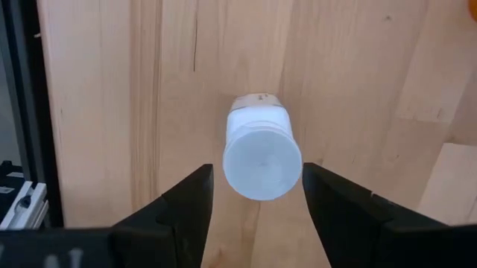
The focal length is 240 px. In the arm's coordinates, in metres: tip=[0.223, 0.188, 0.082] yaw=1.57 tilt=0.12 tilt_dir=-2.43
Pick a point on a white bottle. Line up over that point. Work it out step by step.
White bottle: at (261, 152)
Going straight down, the gripper lands at: (260, 168)
Error right in the picture ≈ 0.000 m
Error up in the picture ≈ 0.008 m
Picture right, in the arm's axes = (cos(yaw), sin(yaw)) = (cos(1.57), sin(1.57)) = (0.001, 1.000)
Picture up, in the arm's axes = (-sin(yaw), cos(yaw)) = (-1.000, 0.001)
Move = error right × picture right + error up × picture up = 0.000 × (0.001, 1.000) + 0.008 × (-1.000, 0.001) = (-0.008, 0.000) m
Goal = tip + move = (0.223, 0.188) + (-0.008, 0.000) = (0.215, 0.188) m
Length of the move = √((-0.008)² + 0.000²) = 0.008 m
Lined up before moving (within 0.02 m)? 0.008 < 0.02, so yes
